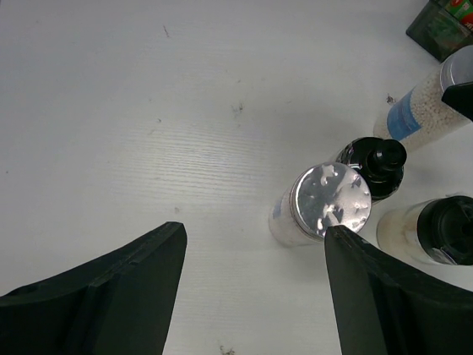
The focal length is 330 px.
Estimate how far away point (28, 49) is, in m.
0.381
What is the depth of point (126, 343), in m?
0.087
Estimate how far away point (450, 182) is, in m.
0.408
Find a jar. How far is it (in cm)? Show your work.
Pixel: (420, 119)
Edges: (424, 79), (463, 124)
Span in pixels = sqrt((463 - 424)^2 + (124 - 79)^2) = 60 px
Real span ≈ 5.4 cm
Depth = focal length * real span / span in pixels = 330 * 5.4 / 60 = 29.7 cm
